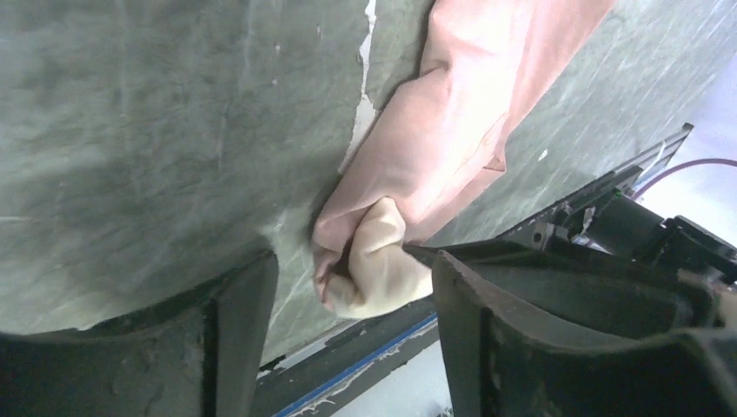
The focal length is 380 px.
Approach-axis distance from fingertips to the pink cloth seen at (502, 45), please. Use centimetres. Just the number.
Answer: 6.4
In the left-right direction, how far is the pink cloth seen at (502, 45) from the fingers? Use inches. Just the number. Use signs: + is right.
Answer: +2.3
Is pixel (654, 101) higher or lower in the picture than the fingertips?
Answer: higher
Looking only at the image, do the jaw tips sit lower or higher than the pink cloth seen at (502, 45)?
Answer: lower
